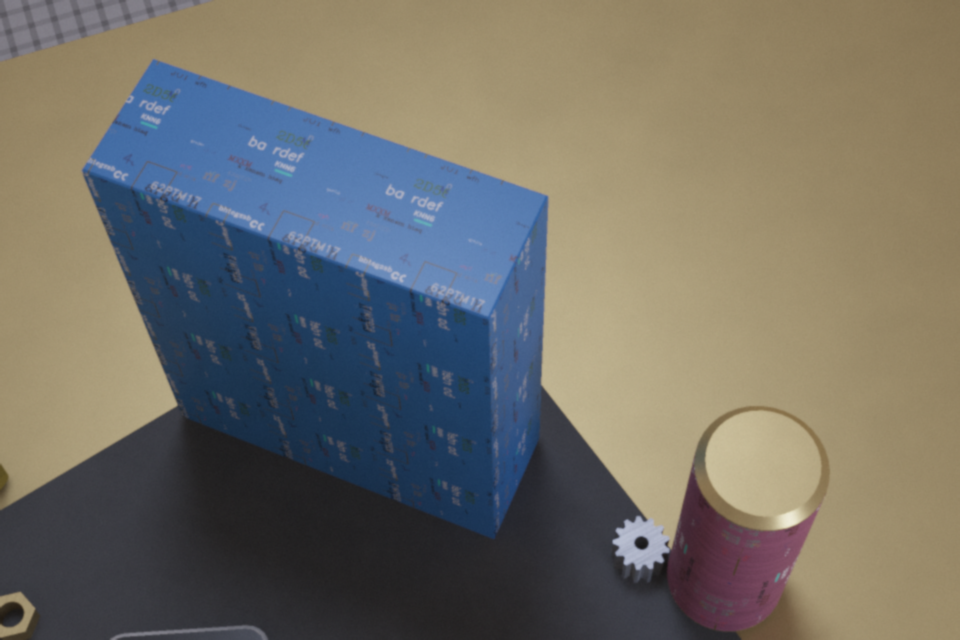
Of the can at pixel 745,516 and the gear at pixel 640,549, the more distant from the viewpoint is the gear.
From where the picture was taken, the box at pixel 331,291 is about 61.4 cm away.
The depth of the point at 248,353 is 69.9 cm.
